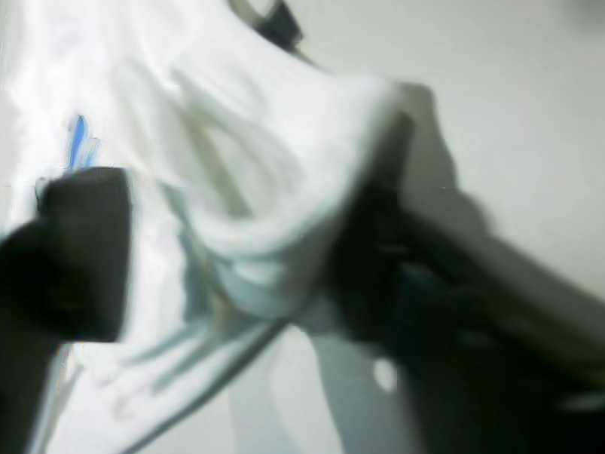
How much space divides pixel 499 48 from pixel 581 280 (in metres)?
0.044

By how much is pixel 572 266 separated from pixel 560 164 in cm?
1.7

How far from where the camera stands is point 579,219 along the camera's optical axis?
0.244 feet

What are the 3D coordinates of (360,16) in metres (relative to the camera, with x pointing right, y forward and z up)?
(0.014, 0.101, 0.051)

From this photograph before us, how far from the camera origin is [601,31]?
0.234 ft

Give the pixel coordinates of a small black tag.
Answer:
[281, 21]

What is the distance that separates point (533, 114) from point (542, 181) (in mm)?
12

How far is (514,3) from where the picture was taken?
7.9 cm

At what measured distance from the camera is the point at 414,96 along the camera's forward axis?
9.3 cm

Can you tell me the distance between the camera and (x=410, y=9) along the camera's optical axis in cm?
9.3

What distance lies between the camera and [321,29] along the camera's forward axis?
10.8 centimetres

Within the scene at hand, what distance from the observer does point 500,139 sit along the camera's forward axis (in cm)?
8.2

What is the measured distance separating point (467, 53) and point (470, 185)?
26 mm

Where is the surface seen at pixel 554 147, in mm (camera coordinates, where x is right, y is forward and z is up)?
(43, 76, 14)

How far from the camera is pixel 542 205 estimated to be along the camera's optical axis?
0.255ft
